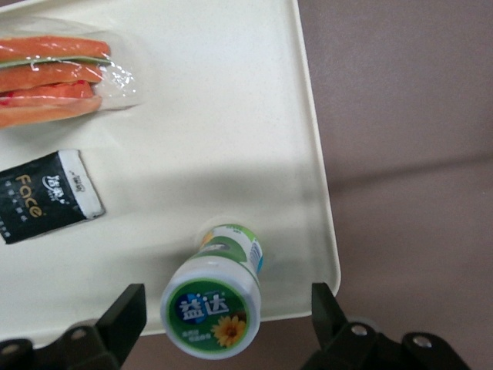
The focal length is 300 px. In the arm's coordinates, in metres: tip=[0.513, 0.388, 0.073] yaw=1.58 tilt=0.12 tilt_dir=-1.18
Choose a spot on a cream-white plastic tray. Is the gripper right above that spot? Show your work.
Cream-white plastic tray: pixel (218, 146)
Spot straight below the gripper: (231, 287)
Error right in the image ≈ -0.022 m
Error up in the image ≈ 0.070 m
Image right, in the arm's axes = (cos(yaw), sin(yaw)) = (cos(1.58), sin(1.58)) = (-0.009, 1.000)
Image up, in the arm's axes = (-sin(yaw), cos(yaw)) = (-1.000, -0.009)
Move = error right × image right + error up × image up = -0.022 × (-0.009, 1.000) + 0.070 × (-1.000, -0.009) = (-0.070, -0.023) m
Goal = tip + move = (0.513, 0.388) + (-0.070, -0.023) = (0.443, 0.365) m
Length of the move = √((-0.070)² + (-0.023)²) = 0.074 m
Lined up (within 0.02 m)? 0.074 ≥ 0.02, so no
